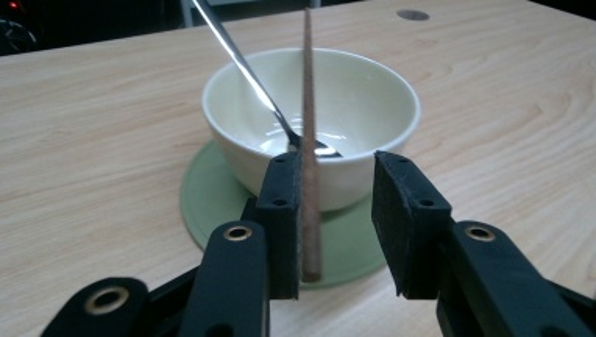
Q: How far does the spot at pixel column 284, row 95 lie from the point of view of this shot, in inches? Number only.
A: 9.5
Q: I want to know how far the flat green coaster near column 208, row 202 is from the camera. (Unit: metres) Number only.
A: 0.215
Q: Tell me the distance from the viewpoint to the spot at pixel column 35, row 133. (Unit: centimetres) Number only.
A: 26.6
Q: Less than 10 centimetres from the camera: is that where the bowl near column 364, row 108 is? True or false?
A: false
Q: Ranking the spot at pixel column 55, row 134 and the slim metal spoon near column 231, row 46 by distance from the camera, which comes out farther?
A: spot at pixel column 55, row 134
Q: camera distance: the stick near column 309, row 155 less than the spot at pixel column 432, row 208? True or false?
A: false
